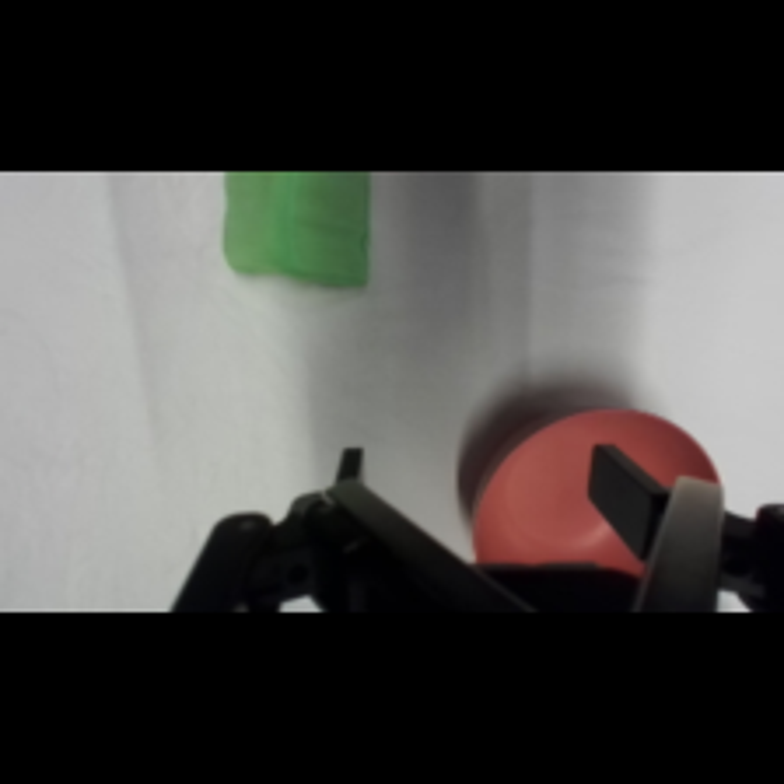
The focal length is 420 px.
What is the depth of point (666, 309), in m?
0.322
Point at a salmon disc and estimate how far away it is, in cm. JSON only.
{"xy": [561, 481], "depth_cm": 34.3}
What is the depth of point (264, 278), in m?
0.306
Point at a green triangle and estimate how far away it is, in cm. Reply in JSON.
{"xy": [299, 229], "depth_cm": 27.0}
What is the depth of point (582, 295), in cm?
31.7
